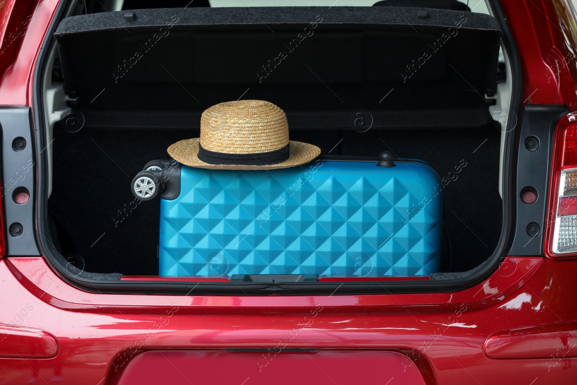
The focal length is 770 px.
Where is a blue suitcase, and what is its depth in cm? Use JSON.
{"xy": [299, 219], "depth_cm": 164.1}
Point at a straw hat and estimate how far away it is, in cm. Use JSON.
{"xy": [243, 139], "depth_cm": 162.1}
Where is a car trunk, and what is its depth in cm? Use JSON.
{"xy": [283, 69], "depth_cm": 179.5}
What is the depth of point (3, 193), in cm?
146.2
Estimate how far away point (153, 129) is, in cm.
197.0
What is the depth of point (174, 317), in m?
1.396
